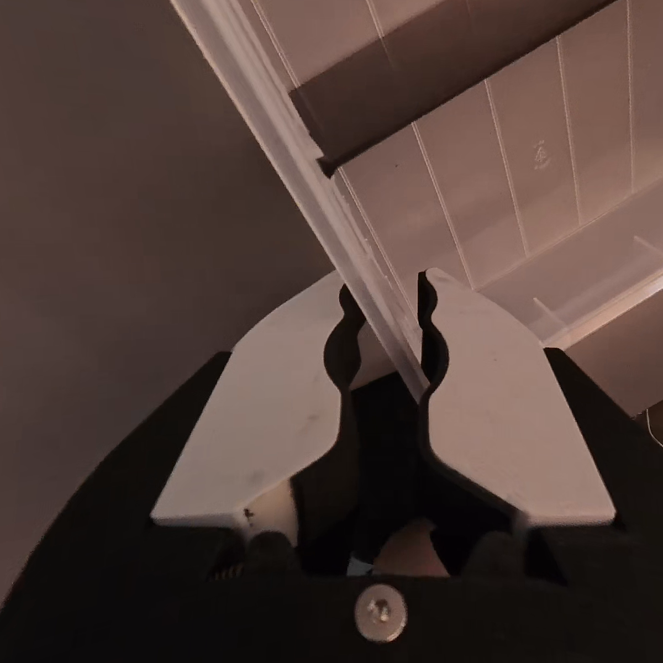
(1) Which of these is closer to the viewer: the tabletop at (7, 116) or the divider at (553, 1)?
Solution: divider
(2) How far away from the viewer does the spot at (52, 451) sit? I need it in inches. Just the number.
Solution: 8.8
(3) What is the depth value of the spot at (344, 300)? I need it in inches. Just the number.
Solution: 4.4
